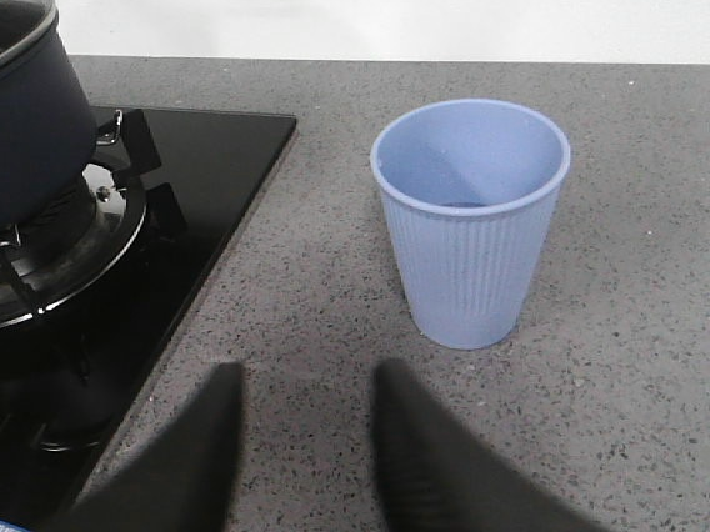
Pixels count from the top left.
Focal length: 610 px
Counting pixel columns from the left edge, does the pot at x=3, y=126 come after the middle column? no
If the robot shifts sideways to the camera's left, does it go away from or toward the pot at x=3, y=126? toward
